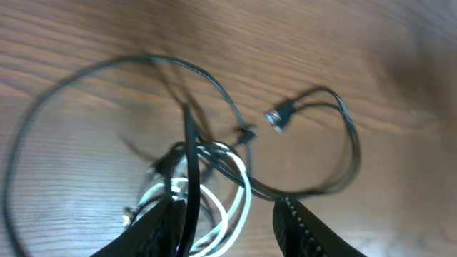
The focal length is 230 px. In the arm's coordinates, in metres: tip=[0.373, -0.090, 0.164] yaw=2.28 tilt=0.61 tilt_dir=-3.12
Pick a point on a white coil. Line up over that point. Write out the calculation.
White coil: at (239, 189)
Spot straight below the gripper: (165, 158)
Gap right in the image: about 0.091 m
Gap up in the image: about -0.043 m
Image right, in the arm's axes = (cos(yaw), sin(yaw)) = (cos(2.28), sin(2.28)) = (-0.651, 0.759)
Image up, in the arm's axes = (-sin(yaw), cos(yaw)) = (-0.759, -0.651)
Move = gap right * image right + gap up * image up = 0.091 * (-0.651, 0.759) + (-0.043) * (-0.759, -0.651) = (-0.027, 0.097) m
Target = tip + move = (0.373, -0.090) + (-0.027, 0.097) = (0.346, 0.007) m
Distance to move = sqrt((-0.027)^2 + 0.097^2) = 0.101 m
Lined up to begin with (within 0.02 m)? 0.101 >= 0.02, so no
